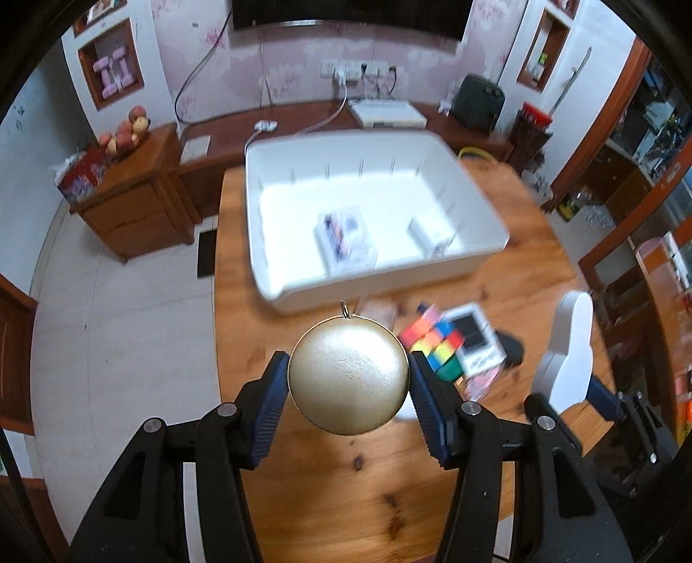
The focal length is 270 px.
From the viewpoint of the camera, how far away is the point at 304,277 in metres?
0.331

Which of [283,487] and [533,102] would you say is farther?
[533,102]

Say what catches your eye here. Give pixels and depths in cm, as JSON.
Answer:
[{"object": "gold disc", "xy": [348, 375], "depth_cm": 9.2}]

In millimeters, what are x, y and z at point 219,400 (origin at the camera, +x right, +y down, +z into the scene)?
(-452, 395, 813)

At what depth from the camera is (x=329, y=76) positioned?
0.971 m

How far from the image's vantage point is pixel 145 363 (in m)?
0.827

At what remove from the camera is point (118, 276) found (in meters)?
0.971

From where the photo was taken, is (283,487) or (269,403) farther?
(283,487)

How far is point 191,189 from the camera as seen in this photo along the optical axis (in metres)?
0.954

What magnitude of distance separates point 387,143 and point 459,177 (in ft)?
0.413

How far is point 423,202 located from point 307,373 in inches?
15.46

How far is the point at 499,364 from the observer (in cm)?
27.1

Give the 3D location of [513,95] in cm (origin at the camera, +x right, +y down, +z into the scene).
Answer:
(100.0, -116.8, 103.5)

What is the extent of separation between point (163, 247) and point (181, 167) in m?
0.418

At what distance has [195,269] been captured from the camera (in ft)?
3.376

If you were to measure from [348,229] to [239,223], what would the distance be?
16.6 centimetres

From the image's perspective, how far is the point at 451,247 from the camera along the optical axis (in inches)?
14.82
